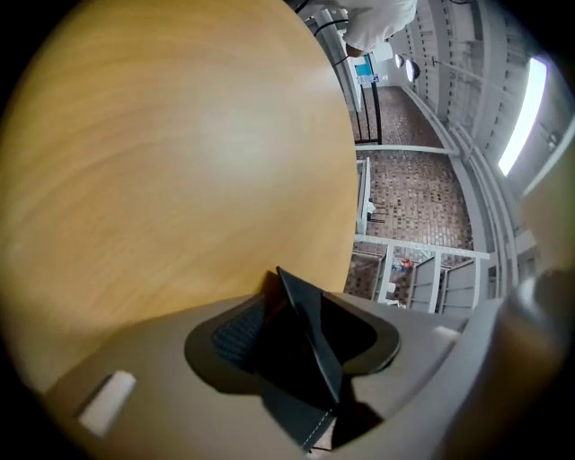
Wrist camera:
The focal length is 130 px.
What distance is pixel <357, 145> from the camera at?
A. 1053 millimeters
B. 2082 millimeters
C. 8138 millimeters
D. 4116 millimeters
B
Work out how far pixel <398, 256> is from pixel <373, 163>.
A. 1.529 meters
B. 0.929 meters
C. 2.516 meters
A
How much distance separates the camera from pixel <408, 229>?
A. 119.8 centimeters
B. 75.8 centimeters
A
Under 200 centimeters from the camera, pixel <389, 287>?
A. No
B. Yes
B
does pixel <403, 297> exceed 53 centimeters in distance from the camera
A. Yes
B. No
A
